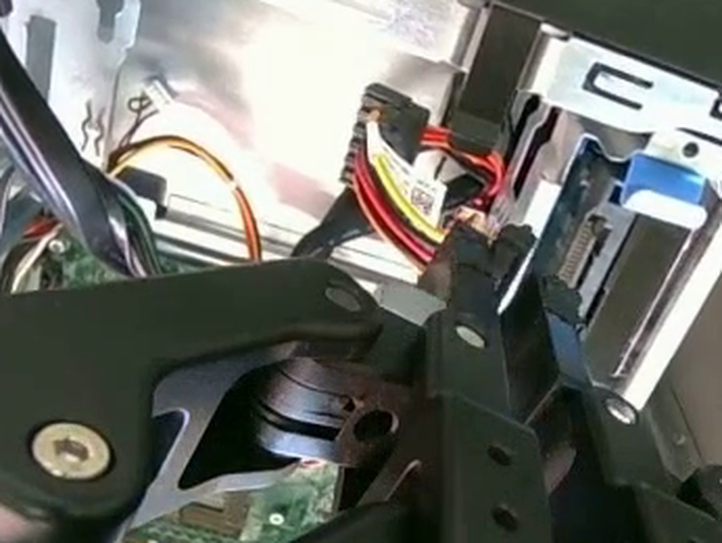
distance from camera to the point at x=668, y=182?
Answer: ~16.3 centimetres
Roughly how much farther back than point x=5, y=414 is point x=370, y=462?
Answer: ~4.0 centimetres
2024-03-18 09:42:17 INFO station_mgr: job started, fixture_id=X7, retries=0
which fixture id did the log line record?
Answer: X7
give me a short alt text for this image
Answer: Black gripper inside an open electronics chassis
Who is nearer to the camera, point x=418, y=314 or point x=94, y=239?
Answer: Point x=418, y=314
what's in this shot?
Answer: A black robot gripper is reaching into an open metal computer-style chassis with coloured wires, green circuit board and a bay with a blue tab.
